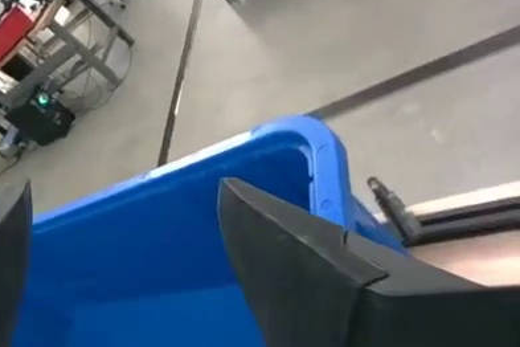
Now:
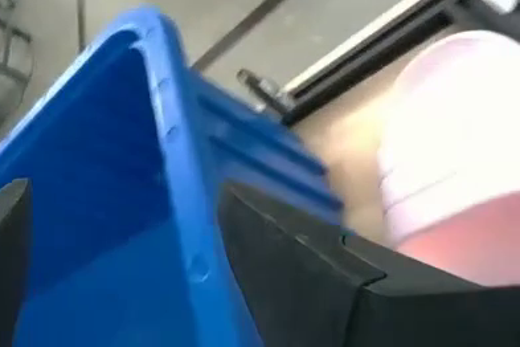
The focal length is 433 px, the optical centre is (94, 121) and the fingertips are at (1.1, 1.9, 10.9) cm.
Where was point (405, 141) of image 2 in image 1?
out of view
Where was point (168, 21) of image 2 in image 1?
[341, 144]
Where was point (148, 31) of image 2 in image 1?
[321, 146]
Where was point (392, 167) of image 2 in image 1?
out of view
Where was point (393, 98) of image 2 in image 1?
out of view
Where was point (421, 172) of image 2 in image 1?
out of view
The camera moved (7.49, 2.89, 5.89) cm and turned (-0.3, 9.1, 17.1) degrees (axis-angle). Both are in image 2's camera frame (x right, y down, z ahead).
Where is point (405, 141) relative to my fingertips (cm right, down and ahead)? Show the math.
Match in image 1: out of view, so can't triangulate
Estimated depth ≈ 26.3 cm
Right of the camera ≈ 19.2 cm
Down from the camera ≈ 1.2 cm
From the fingertips = (right, down, depth) - fingertips = (19.2, 1.2, 26.3) - (1.1, 1.9, 10.9) = (18.1, -0.7, 15.4) cm
Would the fingertips close on that exact spot? no
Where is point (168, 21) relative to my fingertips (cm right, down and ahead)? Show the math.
Match in image 1: (341, 144)
Lens distortion: small
Without the rotation = (341, 144) rotated by (0.3, -9.1, -17.1) degrees = (254, 82)
Shift in x = 254 - 168 = 86 px
Pixels from centre = 254 - 94 = 160 px
Depth = (focal length × move right - pixels from centre × move ahead) / shift = (433 × 7.49 - 160 × 5.89) / 86 = (3243.17 - 942.4) / 86 = 2300.77 / 86 = 26.8 cm
Right of the camera = (x - centre x) × depth / focal length = (168 - 94) × 26.8 / 433 = 4.6 cm
Down from the camera = (y - centre y) × depth / focal length = (21 - 121) × 26.8 / 433 = -6.2 cm
From the fingertips = (right, down, depth) - fingertips = (4.6, -6.2, 26.8) - (1.1, 1.9, 10.9) = (3.5, -8.1, 15.9) cm
Would the fingertips close on that exact spot? no
